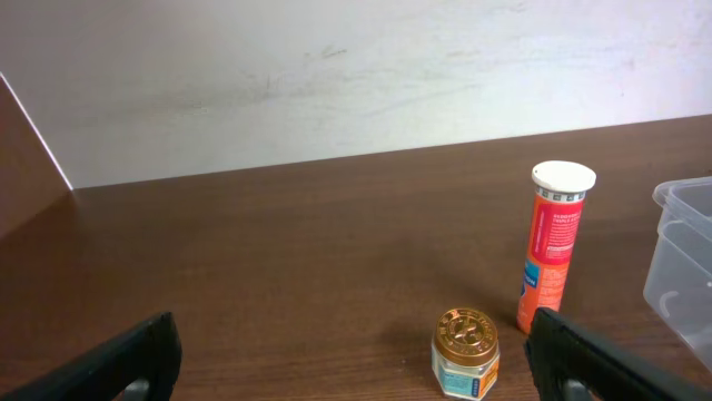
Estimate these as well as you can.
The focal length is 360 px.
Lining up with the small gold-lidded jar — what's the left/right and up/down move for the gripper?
66 mm to the right; 103 mm down

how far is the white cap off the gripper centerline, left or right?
125 mm to the right

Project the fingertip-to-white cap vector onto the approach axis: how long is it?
134 mm

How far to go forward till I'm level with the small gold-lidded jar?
87 mm

